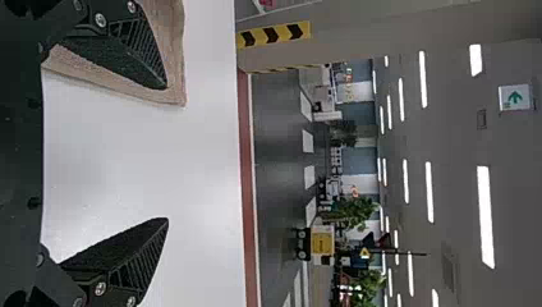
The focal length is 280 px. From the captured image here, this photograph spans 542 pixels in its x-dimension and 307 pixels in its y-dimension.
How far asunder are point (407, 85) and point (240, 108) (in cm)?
599.0

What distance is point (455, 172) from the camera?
4.391 metres

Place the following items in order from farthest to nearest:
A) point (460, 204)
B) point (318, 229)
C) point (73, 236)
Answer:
point (318, 229)
point (460, 204)
point (73, 236)

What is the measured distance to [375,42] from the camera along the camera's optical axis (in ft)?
7.613

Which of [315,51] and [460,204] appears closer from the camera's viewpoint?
[315,51]

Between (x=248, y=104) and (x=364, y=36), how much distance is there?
146.3 cm

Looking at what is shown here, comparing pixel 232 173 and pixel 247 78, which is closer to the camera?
pixel 232 173

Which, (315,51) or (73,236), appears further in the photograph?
(315,51)

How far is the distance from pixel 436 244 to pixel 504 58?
12.960 ft

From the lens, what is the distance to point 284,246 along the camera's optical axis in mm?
4456

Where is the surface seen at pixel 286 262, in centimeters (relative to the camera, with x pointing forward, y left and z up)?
(456.9, -19.5, -182.4)

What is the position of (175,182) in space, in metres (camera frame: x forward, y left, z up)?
(0.377, 0.135, -0.041)

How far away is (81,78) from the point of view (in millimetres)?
243

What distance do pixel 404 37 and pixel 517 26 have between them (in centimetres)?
81.1

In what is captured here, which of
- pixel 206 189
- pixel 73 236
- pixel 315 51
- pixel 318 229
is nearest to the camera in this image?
pixel 73 236

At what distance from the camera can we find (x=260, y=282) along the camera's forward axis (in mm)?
3243

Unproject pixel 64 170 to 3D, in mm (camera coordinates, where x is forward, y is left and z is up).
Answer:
(230, 176, -15)

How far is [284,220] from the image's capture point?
14.944 feet

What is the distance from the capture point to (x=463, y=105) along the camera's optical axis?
157.25 inches

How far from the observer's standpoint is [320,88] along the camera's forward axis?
8464 mm

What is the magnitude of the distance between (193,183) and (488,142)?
13.065ft

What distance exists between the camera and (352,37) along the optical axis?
220.3cm

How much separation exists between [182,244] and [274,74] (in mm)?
4285
